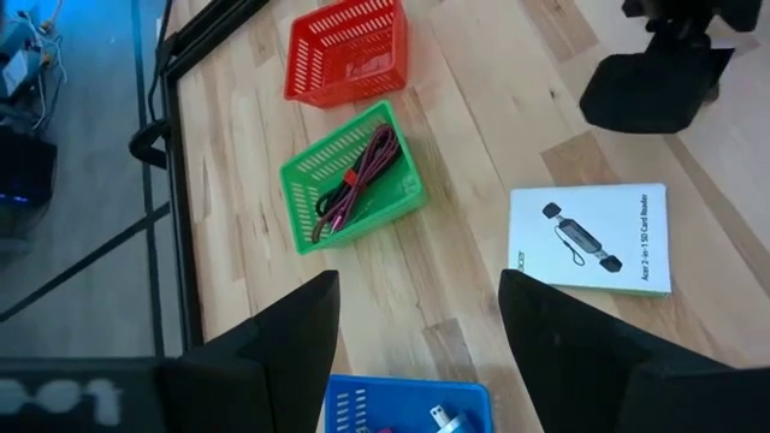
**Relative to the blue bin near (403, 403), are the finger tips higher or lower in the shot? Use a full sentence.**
The finger tips are higher in the shot.

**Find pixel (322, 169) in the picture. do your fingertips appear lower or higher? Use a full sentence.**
In the picture, the fingertips appear lower than pixel (322, 169).

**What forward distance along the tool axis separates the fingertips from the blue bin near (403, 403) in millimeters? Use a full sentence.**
In the pointing direction, the distance still to close between the jaws and the blue bin near (403, 403) is 195 mm.

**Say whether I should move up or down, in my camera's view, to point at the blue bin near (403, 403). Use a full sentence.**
From the wrist cam's viewpoint, getting the tool on the blue bin near (403, 403) means going down.

